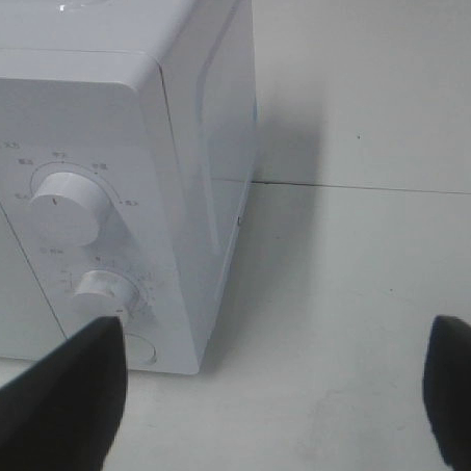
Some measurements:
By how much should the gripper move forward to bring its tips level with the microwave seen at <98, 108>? roughly 138 mm
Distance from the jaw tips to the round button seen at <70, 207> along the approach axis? roughly 142 mm
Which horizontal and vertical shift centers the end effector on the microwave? 76 mm to the left, 35 mm up
